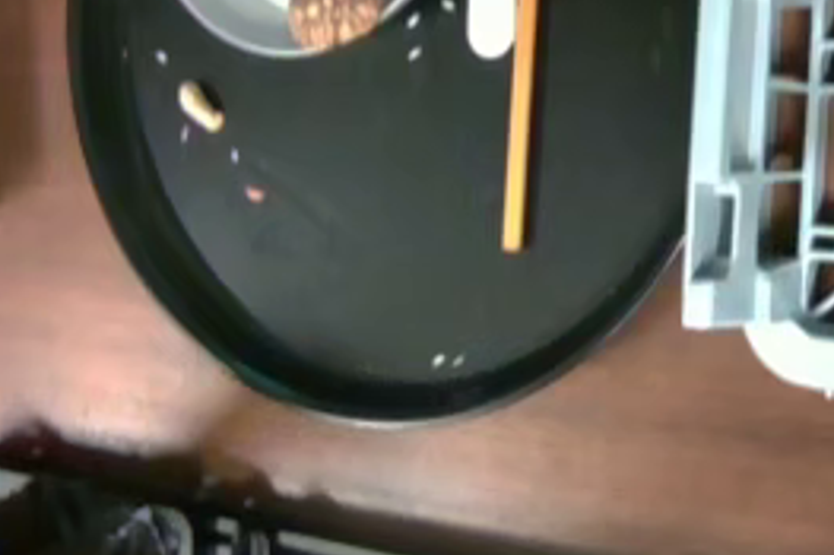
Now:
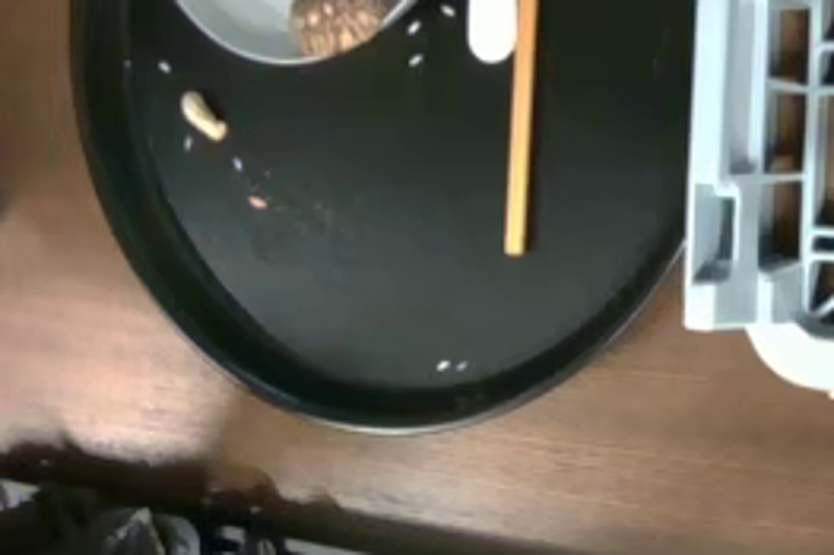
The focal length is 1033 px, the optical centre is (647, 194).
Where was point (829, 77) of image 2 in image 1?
[830, 76]
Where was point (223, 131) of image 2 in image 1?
[220, 122]
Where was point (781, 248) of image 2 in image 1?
[780, 247]
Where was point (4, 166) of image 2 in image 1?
out of view
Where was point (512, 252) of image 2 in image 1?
[508, 248]
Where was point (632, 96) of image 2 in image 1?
[632, 93]
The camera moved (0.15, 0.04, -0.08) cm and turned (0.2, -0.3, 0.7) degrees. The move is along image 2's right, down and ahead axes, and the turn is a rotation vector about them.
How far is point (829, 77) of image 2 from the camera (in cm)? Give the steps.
Same point in image 1: (830, 76)
Lens distortion: small
Without the rotation = (830, 76) rotated by (-0.2, 0.3, -0.7) degrees = (834, 77)
Parallax in x = 834 - 829 = 5 px, too small to triangulate
Depth ≈ 37.7 cm
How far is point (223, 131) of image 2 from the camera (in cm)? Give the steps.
Same point in image 1: (220, 122)
Lens distortion: small
Without the rotation = (220, 122) rotated by (-0.2, 0.3, -0.7) degrees = (226, 131)
Parallax in x = 226 - 223 = 3 px, too small to triangulate
Depth ≈ 51.0 cm
